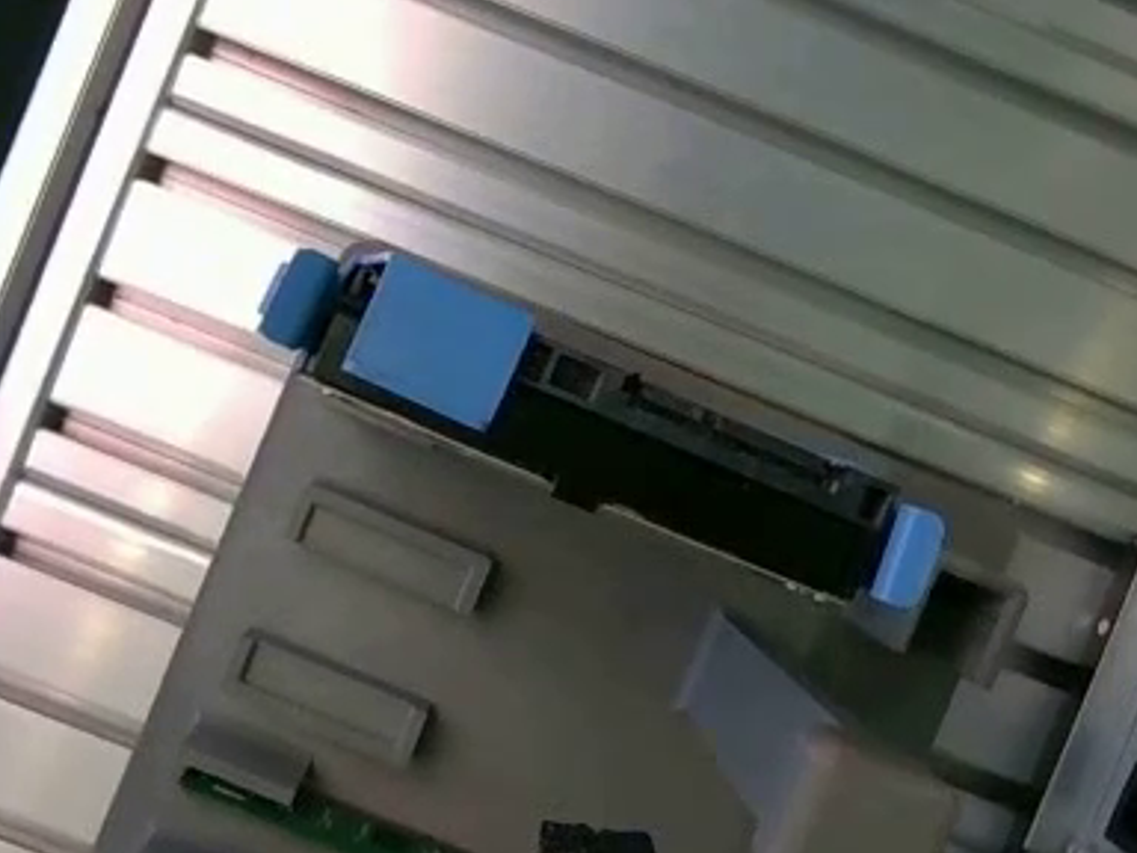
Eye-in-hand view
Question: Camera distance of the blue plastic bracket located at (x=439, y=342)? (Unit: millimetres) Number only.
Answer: 186

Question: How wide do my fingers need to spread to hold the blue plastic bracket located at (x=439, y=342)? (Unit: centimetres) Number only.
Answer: 2.6

